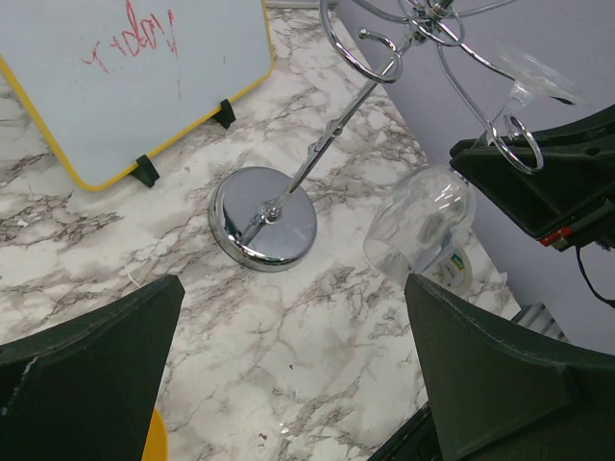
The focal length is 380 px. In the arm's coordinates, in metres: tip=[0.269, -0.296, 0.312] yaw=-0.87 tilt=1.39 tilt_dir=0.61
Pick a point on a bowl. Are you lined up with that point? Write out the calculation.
Bowl: pixel (420, 224)
Spot straight below the gripper: (171, 376)
Offset right in the picture ≈ 0.127 m
Offset up in the picture ≈ 0.087 m
Picture right, in the arm's axes = (cos(yaw), sin(yaw)) = (cos(-0.87), sin(-0.87)) = (0.645, -0.764)
Picture up, in the arm's axes = (-sin(yaw), cos(yaw)) = (0.764, 0.645)
Move = offset right × picture right + offset up × picture up = 0.127 × (0.645, -0.764) + 0.087 × (0.764, 0.645) = (0.148, -0.041) m
New position = tip + move = (0.269, -0.296) + (0.148, -0.041) = (0.417, -0.337) m
Distance to move = √(0.148² + (-0.041)²) = 0.154 m
Lined up (within 0.02 m)? 0.154 ≥ 0.02, so no
